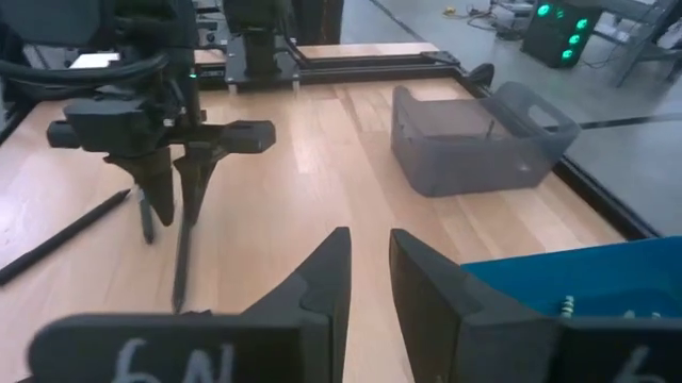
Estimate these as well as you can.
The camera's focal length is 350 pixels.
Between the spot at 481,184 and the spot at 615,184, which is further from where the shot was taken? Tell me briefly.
Probably the spot at 615,184.
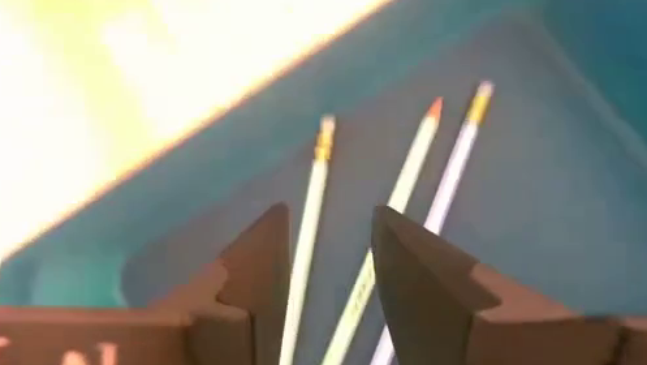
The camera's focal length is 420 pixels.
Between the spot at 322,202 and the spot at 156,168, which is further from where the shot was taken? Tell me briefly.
Probably the spot at 322,202.
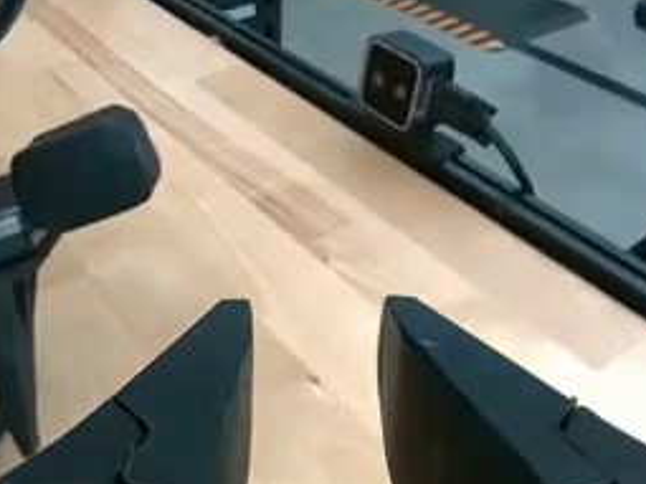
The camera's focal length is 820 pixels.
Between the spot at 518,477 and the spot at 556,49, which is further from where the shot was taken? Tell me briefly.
Probably the spot at 556,49.
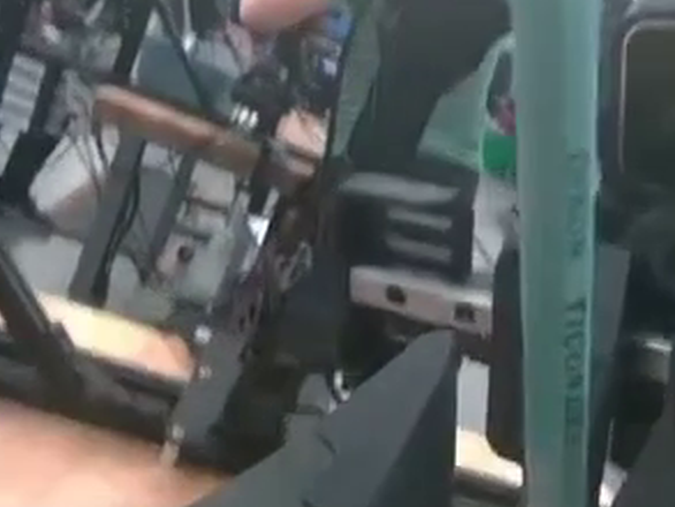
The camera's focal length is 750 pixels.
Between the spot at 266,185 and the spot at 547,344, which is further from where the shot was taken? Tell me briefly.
Probably the spot at 266,185.
